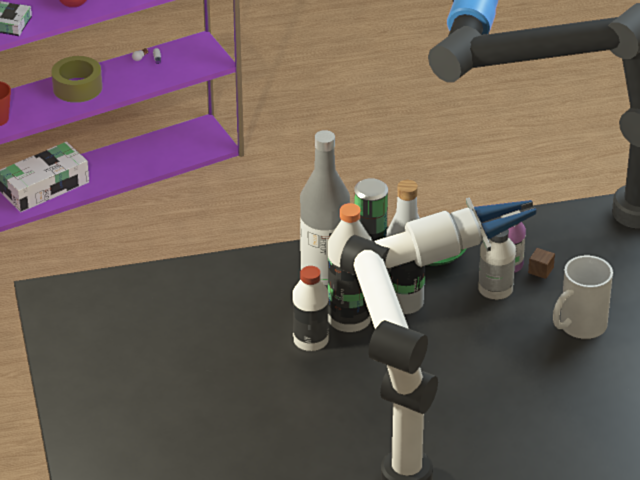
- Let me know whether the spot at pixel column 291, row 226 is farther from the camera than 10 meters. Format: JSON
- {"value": false}
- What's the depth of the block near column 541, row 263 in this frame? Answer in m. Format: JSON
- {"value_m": 3.66}
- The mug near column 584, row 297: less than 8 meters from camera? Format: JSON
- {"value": true}
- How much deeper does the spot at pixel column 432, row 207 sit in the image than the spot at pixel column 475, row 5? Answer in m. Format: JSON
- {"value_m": 1.55}
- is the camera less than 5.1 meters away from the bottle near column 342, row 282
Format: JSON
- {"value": true}
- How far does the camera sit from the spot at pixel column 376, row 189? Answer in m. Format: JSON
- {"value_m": 3.64}
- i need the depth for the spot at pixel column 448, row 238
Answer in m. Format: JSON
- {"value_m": 3.40}
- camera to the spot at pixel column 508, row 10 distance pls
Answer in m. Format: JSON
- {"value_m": 5.78}
